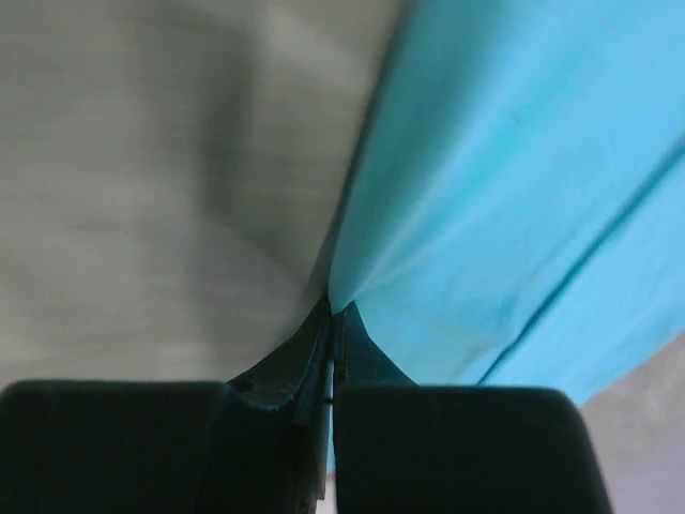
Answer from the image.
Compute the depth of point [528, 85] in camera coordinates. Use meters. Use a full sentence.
From the viewpoint of this photo, point [528, 85] is 0.104 metres away.

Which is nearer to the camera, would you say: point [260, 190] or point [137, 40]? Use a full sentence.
Comparing how far point [260, 190] and point [137, 40] are from the camera, the nearer is point [137, 40].

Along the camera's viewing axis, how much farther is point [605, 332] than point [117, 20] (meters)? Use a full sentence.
The additional distance from the camera to point [605, 332], beyond point [117, 20], is 0.152 metres.

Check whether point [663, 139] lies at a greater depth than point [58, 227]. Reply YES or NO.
YES

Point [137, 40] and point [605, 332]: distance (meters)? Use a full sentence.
Point [137, 40] and point [605, 332] sit about 0.247 metres from each other.

